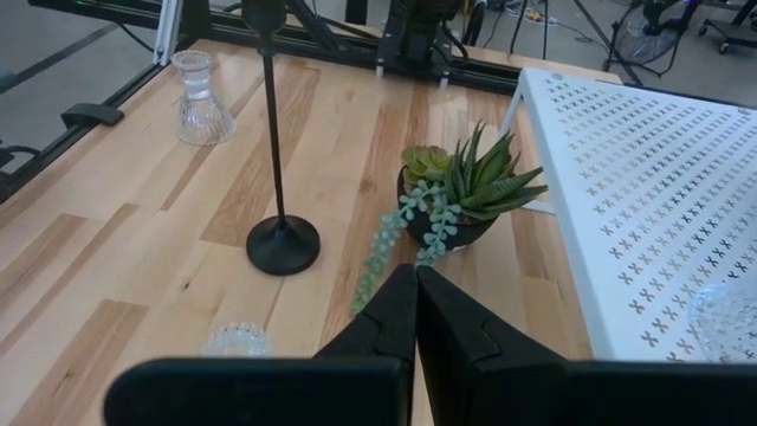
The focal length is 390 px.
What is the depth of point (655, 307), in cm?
17.8
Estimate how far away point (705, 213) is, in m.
0.234
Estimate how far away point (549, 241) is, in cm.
41.4
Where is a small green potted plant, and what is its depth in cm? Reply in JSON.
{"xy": [458, 189], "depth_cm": 32.4}
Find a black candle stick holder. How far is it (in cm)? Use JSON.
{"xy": [282, 238], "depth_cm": 34.8}
